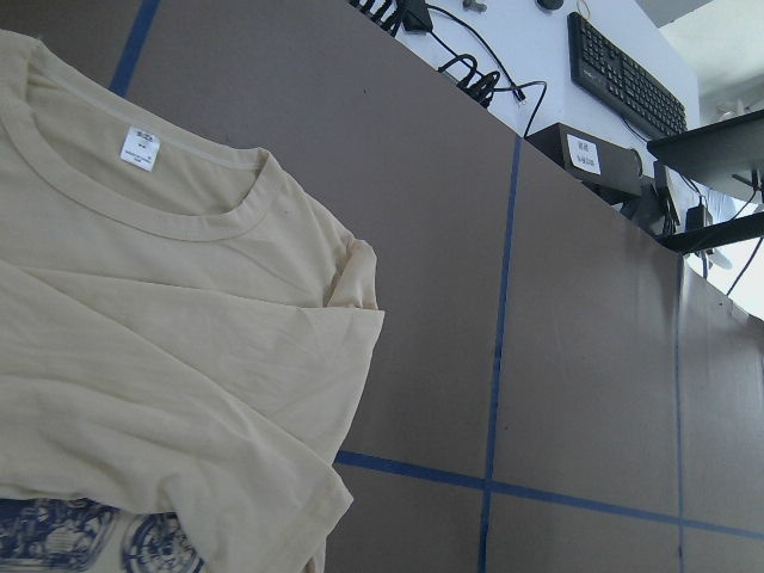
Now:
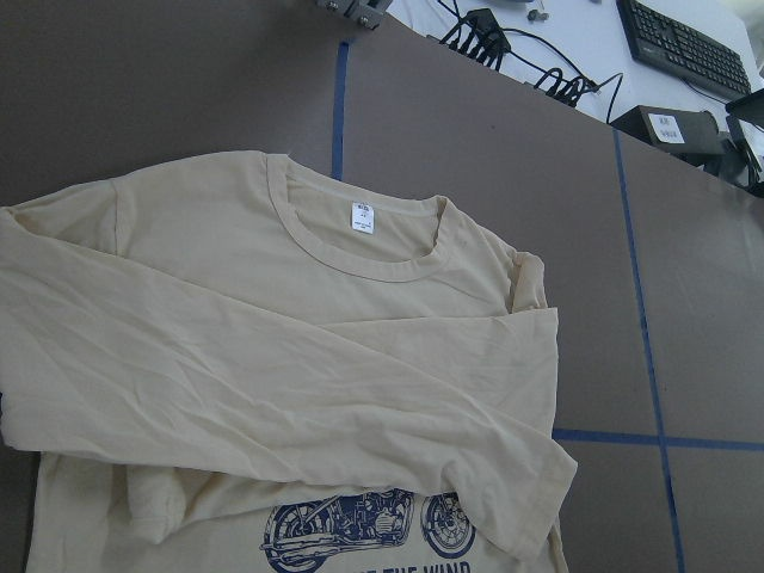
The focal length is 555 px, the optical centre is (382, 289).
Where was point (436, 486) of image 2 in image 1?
[148, 502]
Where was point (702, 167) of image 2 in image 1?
[619, 207]
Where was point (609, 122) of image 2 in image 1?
[526, 135]
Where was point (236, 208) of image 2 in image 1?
out of view
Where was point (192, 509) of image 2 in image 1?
out of view
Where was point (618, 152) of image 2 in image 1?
[516, 161]
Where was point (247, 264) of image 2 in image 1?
out of view
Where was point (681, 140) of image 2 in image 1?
[597, 170]
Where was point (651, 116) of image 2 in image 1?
[570, 137]
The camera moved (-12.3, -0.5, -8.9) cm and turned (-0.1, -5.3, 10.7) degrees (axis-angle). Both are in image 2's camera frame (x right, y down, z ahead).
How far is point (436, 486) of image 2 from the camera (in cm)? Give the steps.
Match in image 1: (148, 502)
Lens distortion: small
With the camera's turn undone = (148, 502) rotated by (0.1, 5.3, -10.7) degrees = (248, 528)
Disparity in x = 248 − 436 = -188 px
Pixels from centre = 248 − 382 = -134 px
Depth = (focal length × move right − pixels from centre × move ahead) / disparity = (555 × (-12.3) − (-134) × (-8.9)) / (-188) = (-6826.5 − 1192.6) / (-188) = -8019.1 / (-188) = 42.7 cm
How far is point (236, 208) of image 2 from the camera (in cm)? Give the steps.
Match in image 1: out of view, so can't triangulate
Depth ≈ 41.0 cm
